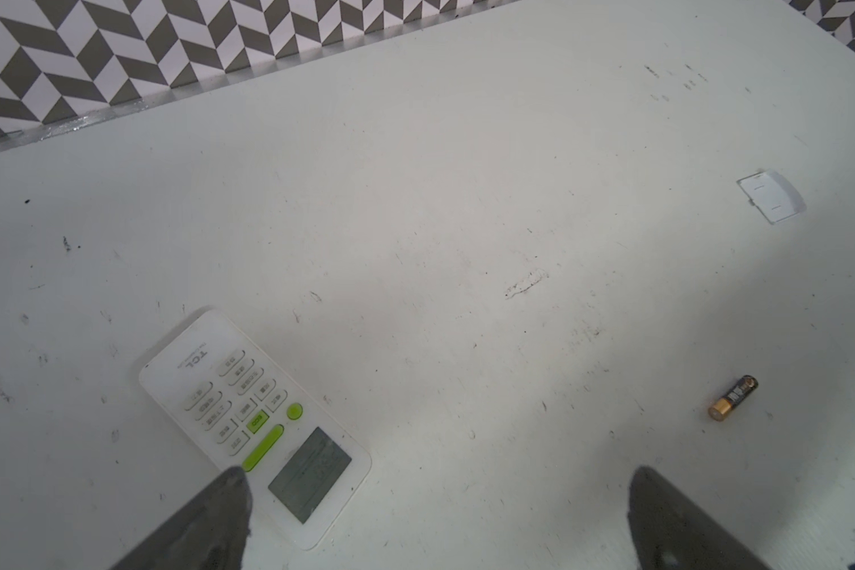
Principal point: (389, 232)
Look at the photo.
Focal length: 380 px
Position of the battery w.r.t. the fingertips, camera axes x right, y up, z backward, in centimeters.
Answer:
[19.7, -4.0, -16.5]
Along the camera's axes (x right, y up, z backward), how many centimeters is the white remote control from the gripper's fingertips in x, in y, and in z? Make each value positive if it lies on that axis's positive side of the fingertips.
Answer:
[-11.2, -2.6, -13.0]
